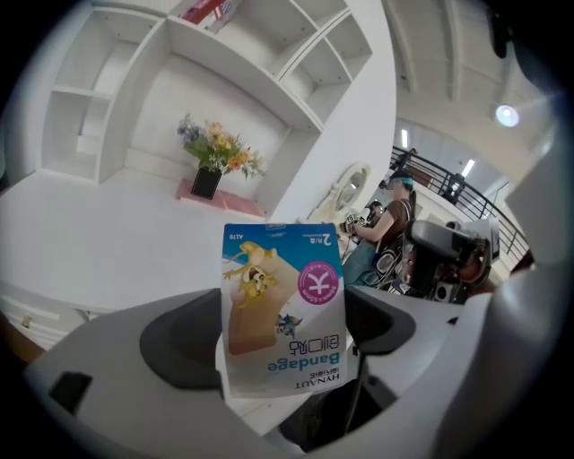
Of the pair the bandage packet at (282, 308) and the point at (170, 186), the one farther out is the point at (170, 186).
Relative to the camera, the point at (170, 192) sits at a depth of 41.2 cm.
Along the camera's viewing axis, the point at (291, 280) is 8.8 cm out.
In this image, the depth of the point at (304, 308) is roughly 8.3 cm.
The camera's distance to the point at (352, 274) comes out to 98.1 cm.
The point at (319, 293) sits 8.6 cm from the camera.
